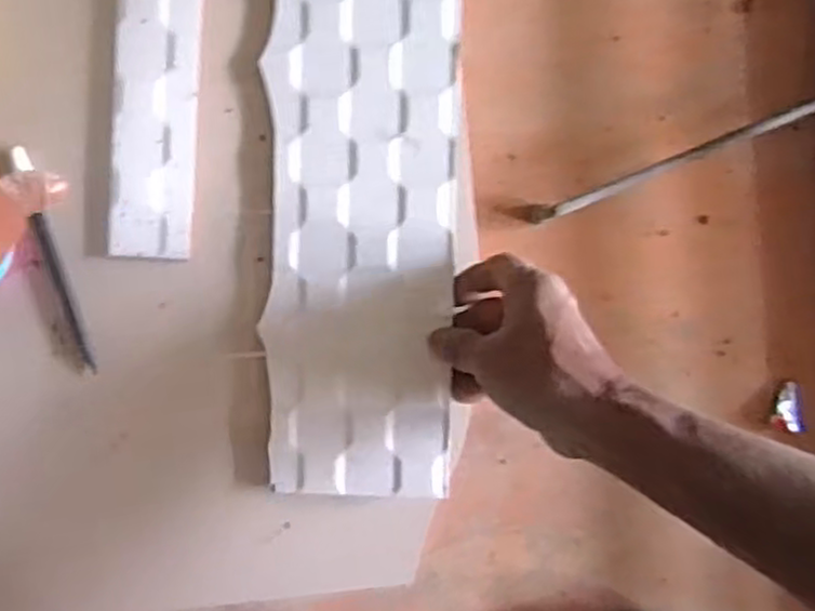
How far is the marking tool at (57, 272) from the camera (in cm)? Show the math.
Opposite edges: (12, 147), (86, 369)
Actual size parallel to the image plane ~ 15.3 cm
Apparent size = sqrt((86 - 12)**2 + (369 - 147)**2) = 234 px
Focal length ~ 790 px
Depth = focal length * actual size / apparent size = 790 * 15.3 / 234 = 51.7 cm
